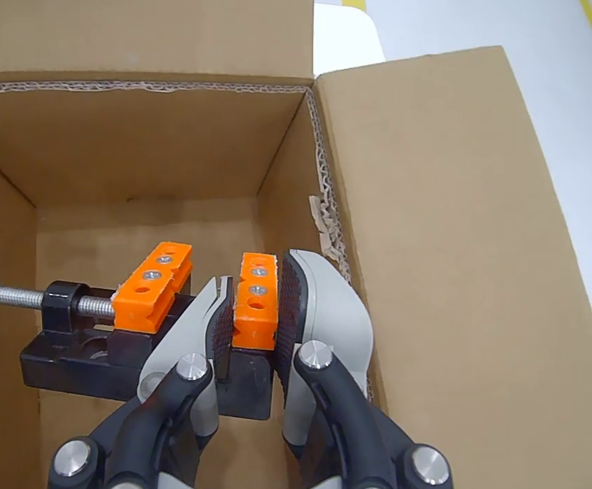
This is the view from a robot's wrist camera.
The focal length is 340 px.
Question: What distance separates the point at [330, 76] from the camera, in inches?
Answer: The point at [330, 76] sits about 9.0 in away.

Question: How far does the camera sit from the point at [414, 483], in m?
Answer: Its depth is about 0.069 m.

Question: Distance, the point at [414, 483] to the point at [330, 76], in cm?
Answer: Roughly 22.2 cm.

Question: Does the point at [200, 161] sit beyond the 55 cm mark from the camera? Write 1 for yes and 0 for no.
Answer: 0

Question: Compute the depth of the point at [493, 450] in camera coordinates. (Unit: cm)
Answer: About 17.5 cm.

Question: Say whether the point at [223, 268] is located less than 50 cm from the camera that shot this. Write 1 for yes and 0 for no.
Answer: 1

